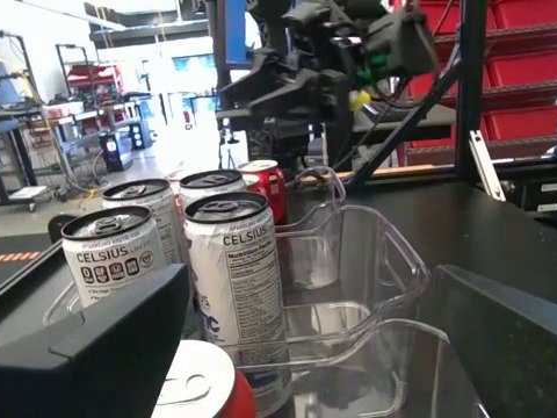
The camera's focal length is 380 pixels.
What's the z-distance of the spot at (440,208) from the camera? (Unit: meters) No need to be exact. 0.65
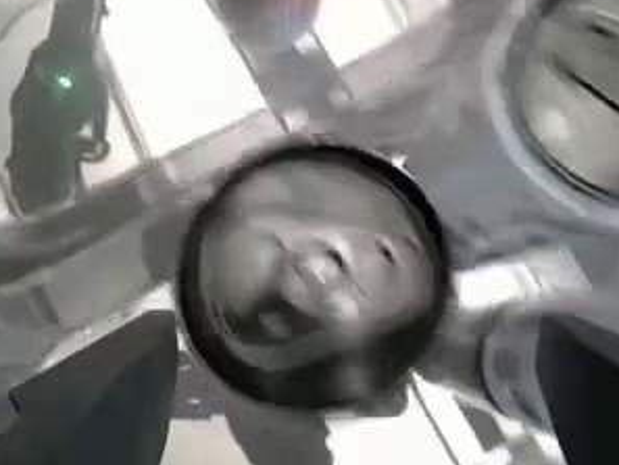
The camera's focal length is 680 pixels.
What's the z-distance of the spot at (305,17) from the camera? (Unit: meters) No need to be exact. 0.31
